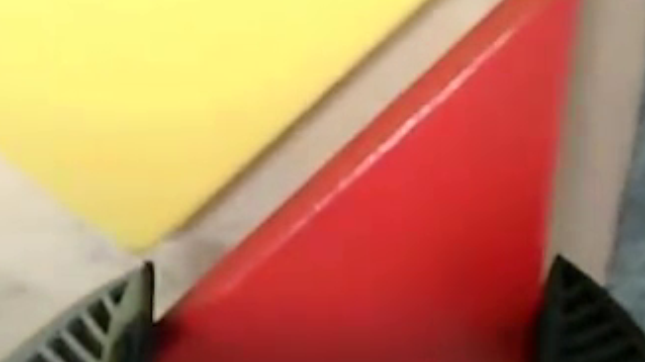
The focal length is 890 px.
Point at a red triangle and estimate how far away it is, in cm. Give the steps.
Location: (357, 337)
Edges: (234, 251), (538, 289)
Size in pixels = √((538 − 234)² + (289 − 251)²) = 306 px
Real size ≈ 4.0 cm
Distance from the camera = focal length × real size ÷ size in pixels = 890 × 4.0 ÷ 306 = 11.6 cm
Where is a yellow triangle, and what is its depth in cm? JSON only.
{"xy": [127, 34], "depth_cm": 11.1}
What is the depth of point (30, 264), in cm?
13.5
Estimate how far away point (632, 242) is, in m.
0.140
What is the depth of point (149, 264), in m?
0.126
